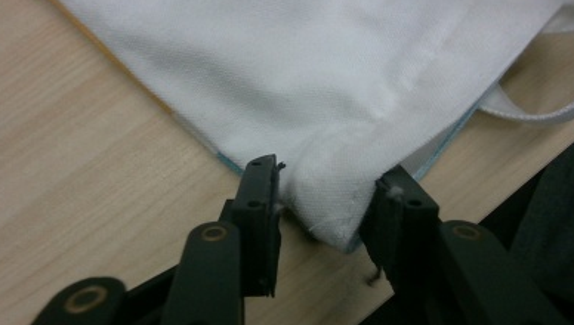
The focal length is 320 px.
The distance from the camera to the point at <11, 254> is 121 mm.
Seen from the camera, of the point at <253, 263> and the point at <49, 194> the further one is the point at <49, 194>.
The vector from the point at <397, 37> to the point at <49, 194> has a length of 143 mm.
From the lens, the point at <397, 37> is about 116 mm away.
The distance from the point at <139, 136> to the point at <398, 71> is 101 mm.
The actual distance between the point at <556, 48> and the point at <11, 254> is close to 232 mm.
